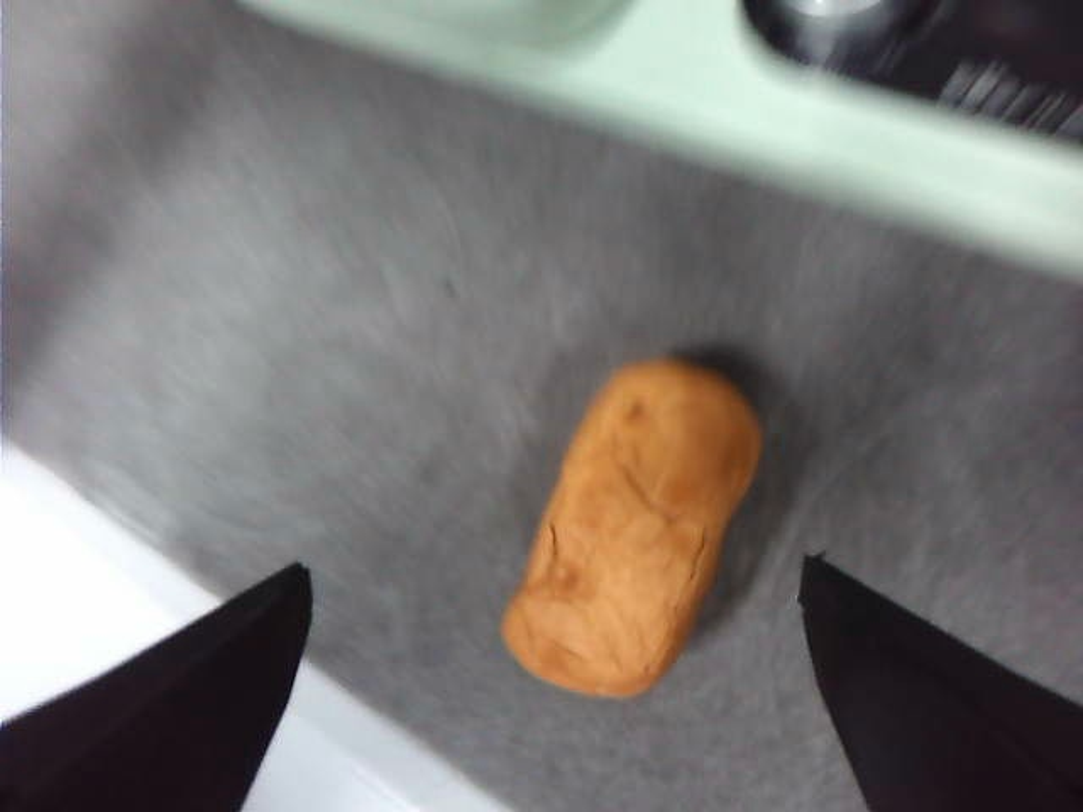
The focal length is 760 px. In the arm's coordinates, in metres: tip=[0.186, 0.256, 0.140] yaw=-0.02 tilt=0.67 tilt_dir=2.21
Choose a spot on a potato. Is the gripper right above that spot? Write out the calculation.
Potato: pixel (635, 526)
Where the gripper would land: (677, 562)
Offset right in the image ≈ -0.009 m
Offset up in the image ≈ 0.008 m
Image right, in the arm's axes = (cos(yaw), sin(yaw)) = (cos(-0.02), sin(-0.02)) = (1.000, -0.020)
Image up, in the arm's axes = (-sin(yaw), cos(yaw)) = (0.020, 1.000)
Move = offset right × image right + offset up × image up = -0.009 × (1.000, -0.020) + 0.008 × (0.020, 1.000) = (-0.009, 0.008) m
Goal = tip + move = (0.186, 0.256) + (-0.009, 0.008) = (0.177, 0.264) m
Distance to move = √((-0.009)² + 0.008²) = 0.012 m
Lined up (within 0.02 m)? 0.012 < 0.02, so yes
